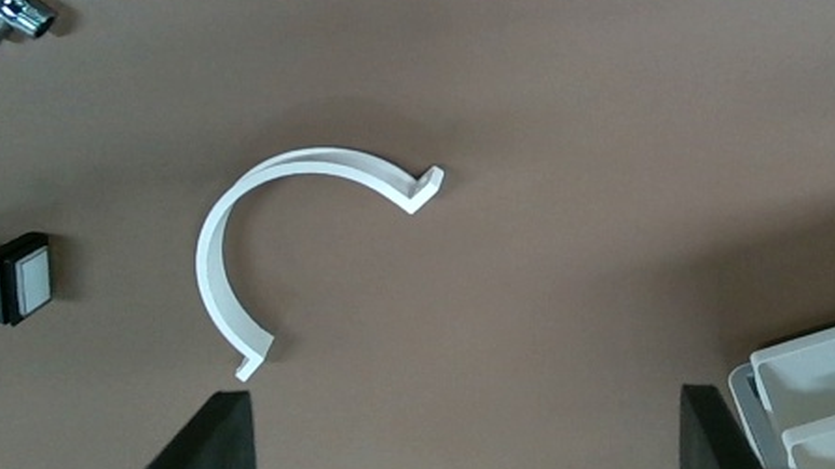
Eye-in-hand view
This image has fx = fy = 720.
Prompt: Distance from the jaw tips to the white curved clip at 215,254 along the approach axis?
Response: 29.4 centimetres

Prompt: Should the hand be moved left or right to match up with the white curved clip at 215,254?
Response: left

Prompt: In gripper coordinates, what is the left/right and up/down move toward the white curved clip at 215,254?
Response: 18.3 centimetres left, 4.4 centimetres down

